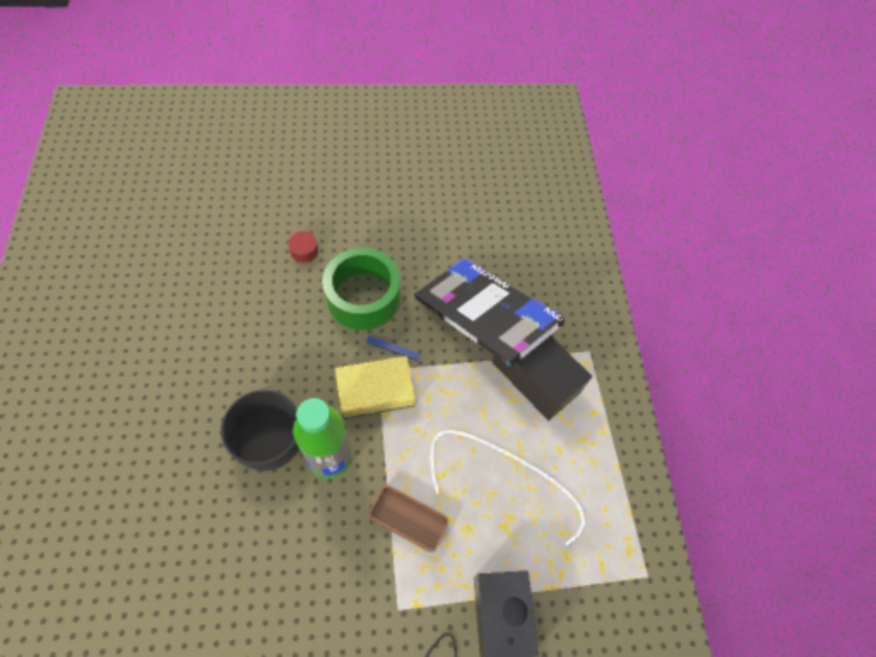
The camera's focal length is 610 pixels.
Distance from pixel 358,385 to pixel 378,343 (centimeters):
7.7
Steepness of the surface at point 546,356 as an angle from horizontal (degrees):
0
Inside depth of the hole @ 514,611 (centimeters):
1.8
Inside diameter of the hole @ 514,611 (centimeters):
2.7
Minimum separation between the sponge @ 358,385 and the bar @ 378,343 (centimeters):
1.1
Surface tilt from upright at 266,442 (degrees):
90
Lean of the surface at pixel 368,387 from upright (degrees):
90
